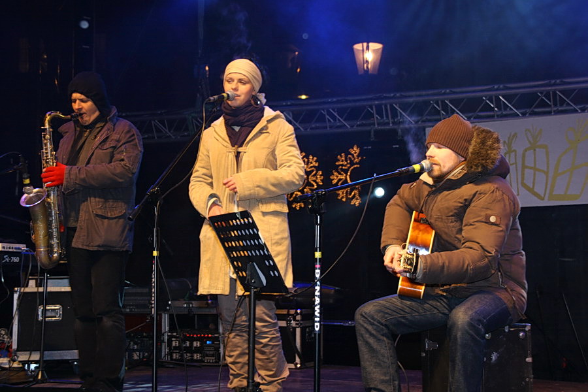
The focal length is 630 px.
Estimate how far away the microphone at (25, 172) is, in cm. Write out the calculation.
Edges: (21, 154), (26, 194)
Physical size across the line of sight ≈ 29.2 cm
Size in pixels = √((26 − 21)² + (194 − 154)²) = 40 px
Depth = focal length × physical size / size in pixels = 630 × 29.2 / 40 = 459.9 cm
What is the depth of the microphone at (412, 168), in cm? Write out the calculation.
Edges: (400, 174), (430, 163)
Physical size across the line of sight ≈ 16.8 cm
Size in pixels = √((430 − 400)² + (174 − 163)²) = 32 px
Depth = focal length × physical size / size in pixels = 630 × 16.8 / 32 = 330.8 cm
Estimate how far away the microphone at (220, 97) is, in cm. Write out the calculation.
Edges: (206, 98), (235, 96)
Physical size across the line of sight ≈ 16.3 cm
Size in pixels = √((235 − 206)² + (98 − 96)²) = 29 px
Depth = focal length × physical size / size in pixels = 630 × 16.3 / 29 = 354.1 cm
